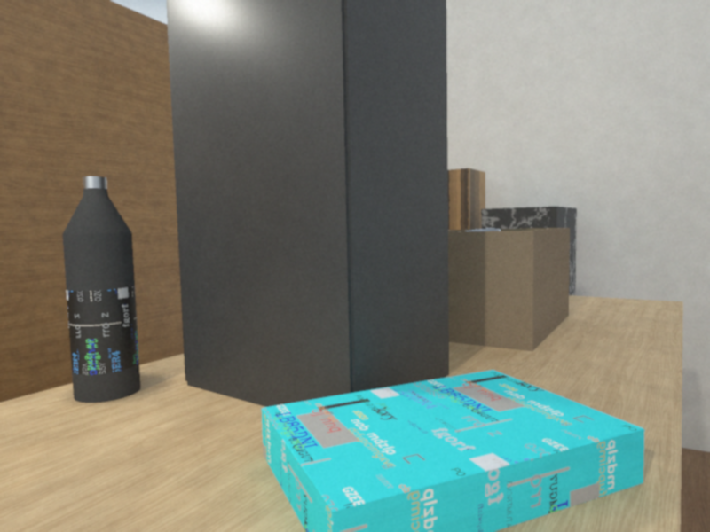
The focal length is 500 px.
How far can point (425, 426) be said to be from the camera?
0.45m

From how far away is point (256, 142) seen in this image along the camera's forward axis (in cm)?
62.4

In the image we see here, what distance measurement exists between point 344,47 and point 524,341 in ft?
2.03

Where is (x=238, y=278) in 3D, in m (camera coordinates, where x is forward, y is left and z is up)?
(0.664, 0.156, -0.017)

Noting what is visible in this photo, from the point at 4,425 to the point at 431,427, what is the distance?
0.53 metres

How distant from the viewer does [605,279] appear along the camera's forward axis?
2551 mm

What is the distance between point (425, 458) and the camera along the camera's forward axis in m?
0.39

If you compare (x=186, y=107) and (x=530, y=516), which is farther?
(x=186, y=107)

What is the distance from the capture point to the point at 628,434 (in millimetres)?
429

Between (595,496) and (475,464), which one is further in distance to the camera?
(595,496)

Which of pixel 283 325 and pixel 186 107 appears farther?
pixel 186 107

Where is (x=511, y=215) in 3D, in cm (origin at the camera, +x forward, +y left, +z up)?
(230.3, -72.8, 23.3)

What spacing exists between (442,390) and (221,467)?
0.800ft

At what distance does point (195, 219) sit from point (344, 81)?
0.998 feet

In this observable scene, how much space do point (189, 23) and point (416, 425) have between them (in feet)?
1.98

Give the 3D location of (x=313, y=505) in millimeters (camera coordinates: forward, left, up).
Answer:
(358, 30, -173)

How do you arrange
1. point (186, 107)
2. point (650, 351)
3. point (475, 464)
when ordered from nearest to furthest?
1. point (475, 464)
2. point (186, 107)
3. point (650, 351)

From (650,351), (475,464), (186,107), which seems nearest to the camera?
(475,464)

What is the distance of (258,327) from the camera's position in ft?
2.13

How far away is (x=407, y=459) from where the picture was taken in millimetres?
388

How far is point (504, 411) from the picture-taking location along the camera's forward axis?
1.583 feet

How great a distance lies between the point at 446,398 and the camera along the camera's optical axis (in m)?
0.52

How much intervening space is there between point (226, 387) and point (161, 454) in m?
0.18
